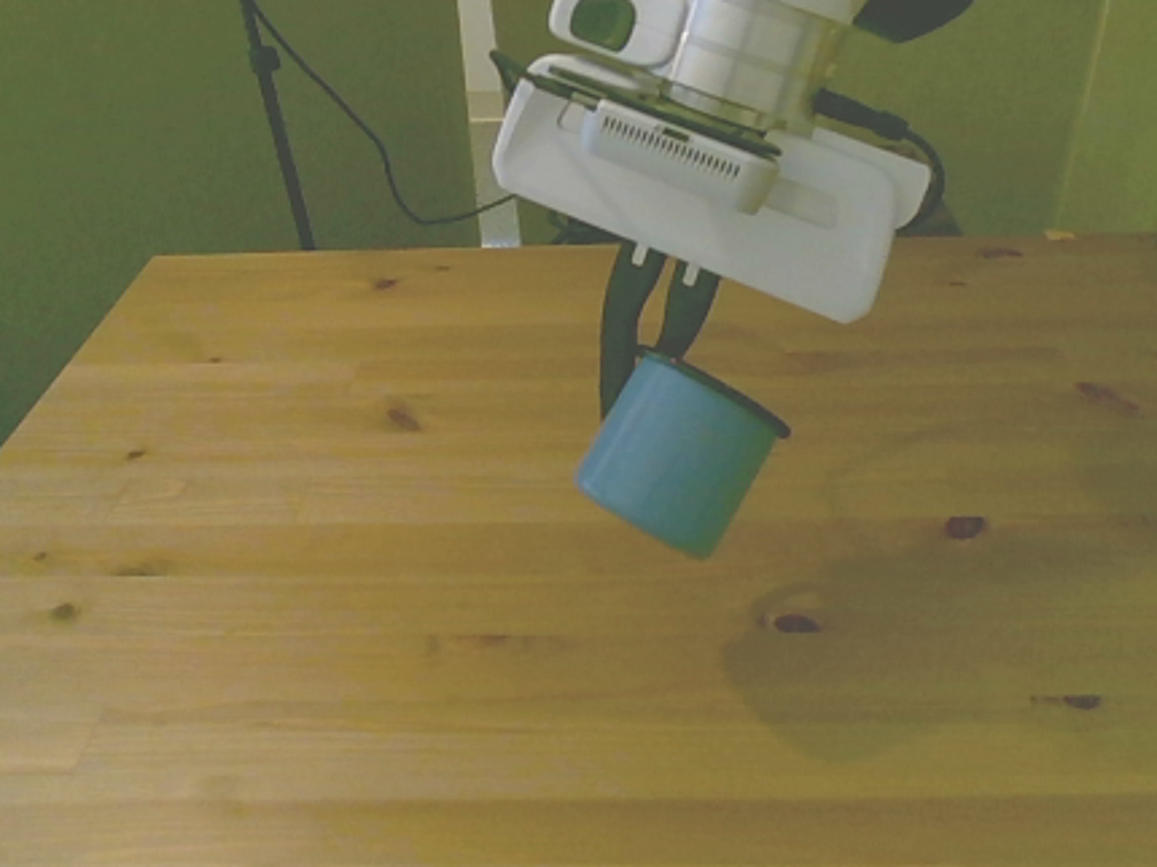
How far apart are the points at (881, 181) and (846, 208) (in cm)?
1.9
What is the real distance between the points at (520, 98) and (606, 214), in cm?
6.9
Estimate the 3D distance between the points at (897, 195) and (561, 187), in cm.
16.0
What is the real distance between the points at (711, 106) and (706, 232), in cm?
6.0
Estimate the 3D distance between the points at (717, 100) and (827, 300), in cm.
10.4
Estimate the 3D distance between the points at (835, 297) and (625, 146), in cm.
12.2
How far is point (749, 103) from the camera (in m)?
0.464
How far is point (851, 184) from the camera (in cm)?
47.7
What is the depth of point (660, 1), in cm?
47.0
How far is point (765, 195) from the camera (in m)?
0.493
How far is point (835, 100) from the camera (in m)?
0.486
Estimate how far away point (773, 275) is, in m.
0.497
